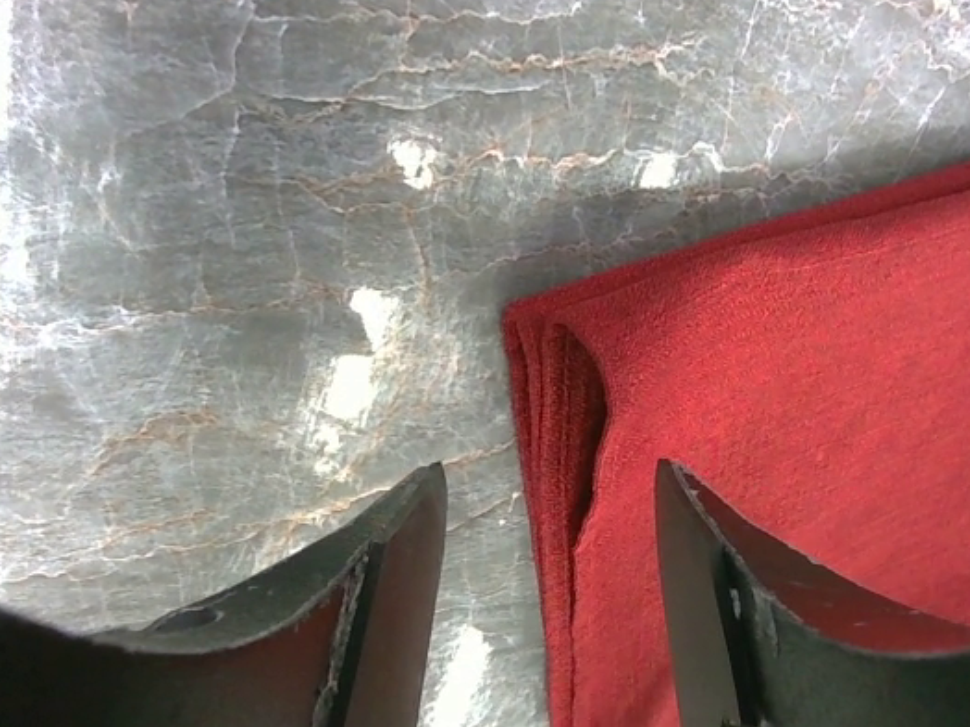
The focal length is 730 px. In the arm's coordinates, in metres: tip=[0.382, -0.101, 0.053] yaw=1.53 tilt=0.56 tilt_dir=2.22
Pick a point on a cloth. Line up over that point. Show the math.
Cloth: at (865, 363)
Where the gripper would land: (474, 384)
Gap right in the picture ≈ 0.135 m
Gap up in the picture ≈ -0.026 m (measured in the arm's xy plane; from this camera angle, the point appears above the landing spot)
Picture right, in the arm's axes = (cos(yaw), sin(yaw)) = (cos(1.53), sin(1.53)) = (0.041, 0.999)
Picture up, in the arm's axes = (-sin(yaw), cos(yaw)) = (-0.999, 0.041)
Move = gap right * picture right + gap up * picture up = 0.135 * (0.041, 0.999) + (-0.026) * (-0.999, 0.041) = (0.032, 0.134) m
Target = tip + move = (0.382, -0.101) + (0.032, 0.134) = (0.414, 0.033) m
Length of the move = sqrt(0.032^2 + 0.134^2) = 0.138 m
Lined up to begin with (within 0.02 m)? 0.138 >= 0.02, so no
